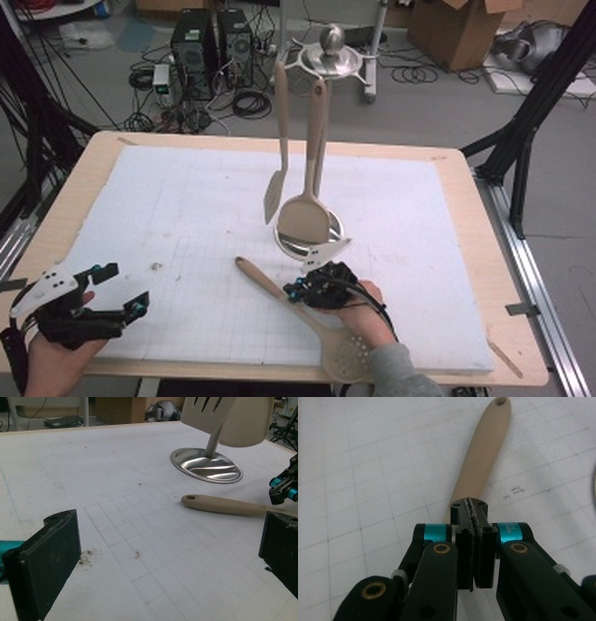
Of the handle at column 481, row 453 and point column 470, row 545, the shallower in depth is point column 470, row 545.
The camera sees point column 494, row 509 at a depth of 0.137 m.
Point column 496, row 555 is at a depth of 0.079 m.
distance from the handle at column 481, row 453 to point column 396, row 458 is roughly 0.070 m
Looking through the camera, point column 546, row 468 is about 0.148 m away.
